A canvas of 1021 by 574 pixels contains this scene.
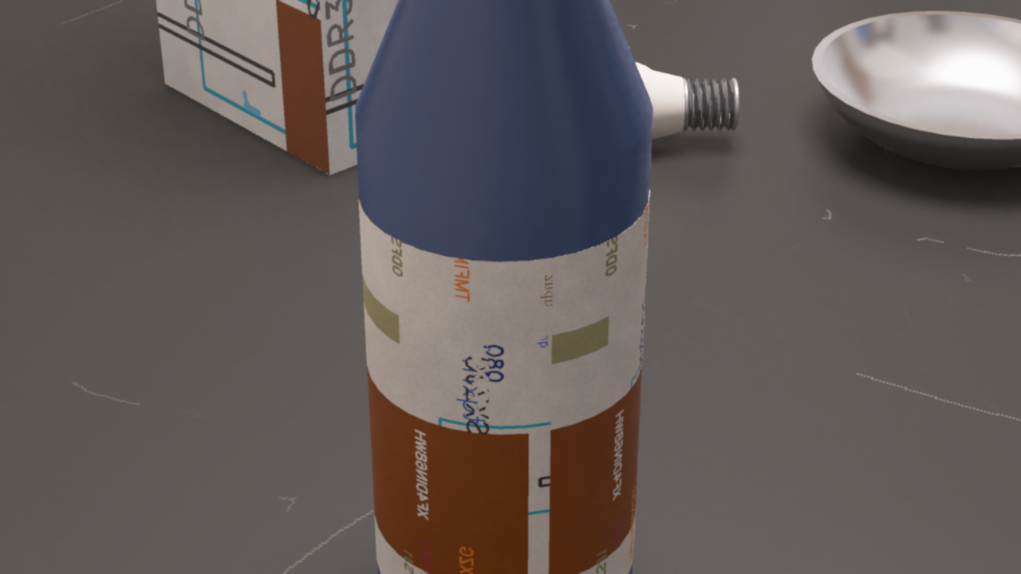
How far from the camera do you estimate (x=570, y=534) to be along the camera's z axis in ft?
1.122

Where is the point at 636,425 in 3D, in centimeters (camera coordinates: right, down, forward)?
(2.4, 2.7, 34.8)

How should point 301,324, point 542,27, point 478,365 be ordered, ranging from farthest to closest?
1. point 301,324
2. point 478,365
3. point 542,27

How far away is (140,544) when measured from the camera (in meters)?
0.398

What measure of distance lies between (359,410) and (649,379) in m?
0.074

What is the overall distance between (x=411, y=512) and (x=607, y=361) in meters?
0.050

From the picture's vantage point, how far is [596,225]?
309 millimetres

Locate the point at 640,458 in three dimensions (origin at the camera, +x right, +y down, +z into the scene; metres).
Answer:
(0.031, 0.041, 0.425)

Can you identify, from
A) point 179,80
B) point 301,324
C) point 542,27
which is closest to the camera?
point 542,27

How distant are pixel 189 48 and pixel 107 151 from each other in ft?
0.154

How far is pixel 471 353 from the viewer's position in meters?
0.317

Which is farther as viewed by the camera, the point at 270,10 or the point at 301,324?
the point at 270,10

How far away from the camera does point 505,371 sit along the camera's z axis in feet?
1.045

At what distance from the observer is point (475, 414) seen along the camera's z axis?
0.324 m

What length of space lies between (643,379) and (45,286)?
16.8cm

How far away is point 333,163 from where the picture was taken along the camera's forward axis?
0.547 m

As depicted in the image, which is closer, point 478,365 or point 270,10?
point 478,365

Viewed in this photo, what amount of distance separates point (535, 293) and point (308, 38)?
0.240 m

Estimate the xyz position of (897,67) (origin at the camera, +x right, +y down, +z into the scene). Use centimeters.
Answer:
(12.9, -7.3, 59.5)

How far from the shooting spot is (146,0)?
0.670m

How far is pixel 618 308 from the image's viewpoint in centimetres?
32.3

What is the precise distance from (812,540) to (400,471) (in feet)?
0.353
